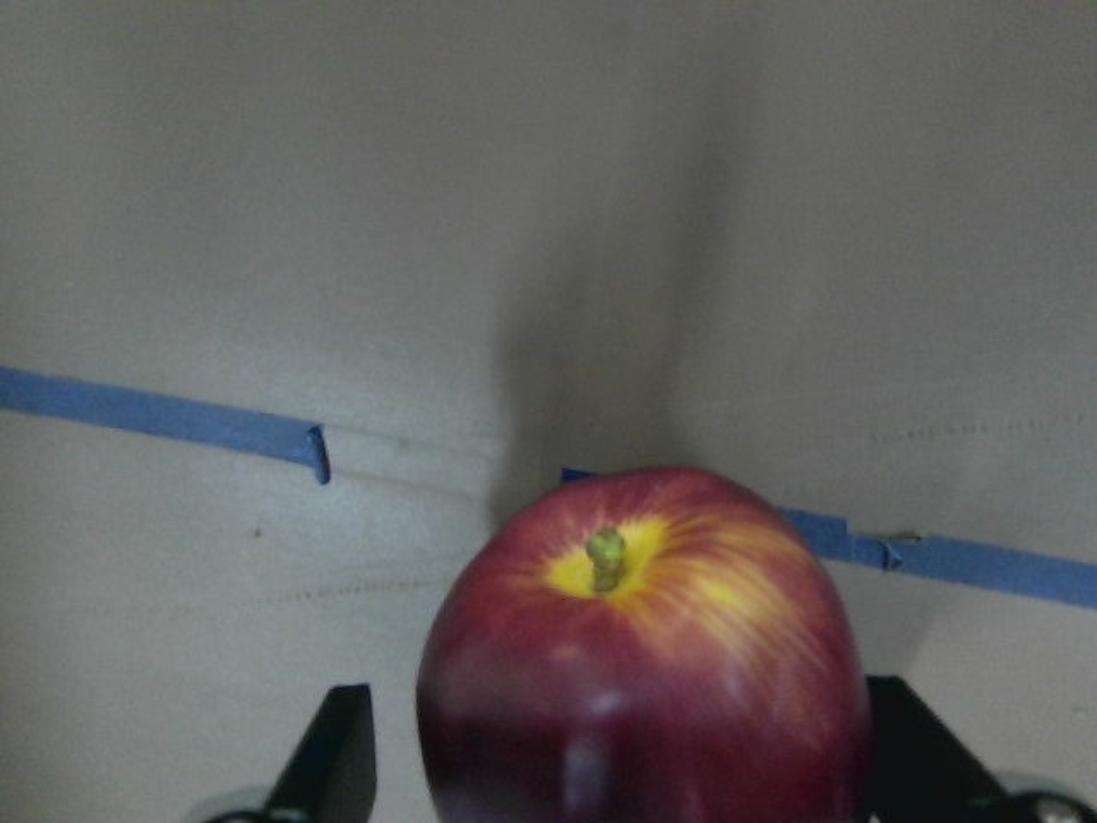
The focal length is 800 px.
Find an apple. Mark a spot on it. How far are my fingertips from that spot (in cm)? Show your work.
Where the fingertips would meet: pixel (611, 700), depth ≈ 16.0 cm
Apple: pixel (641, 652), depth ≈ 11.4 cm
Forward = object depth - fingertip depth = 11.4 - 16.0 = -4.6 cm
Right of the fingertips ≈ 0.1 cm
Down from the fingertips ≈ -2.4 cm
Straight-line distance = √(forward² + right² + down²) = √((-4.6)² + 0.1² + (-2.4)²) = 5.2 cm
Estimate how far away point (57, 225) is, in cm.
15.7
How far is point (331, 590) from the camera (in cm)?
17.9
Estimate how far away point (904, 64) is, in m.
0.13
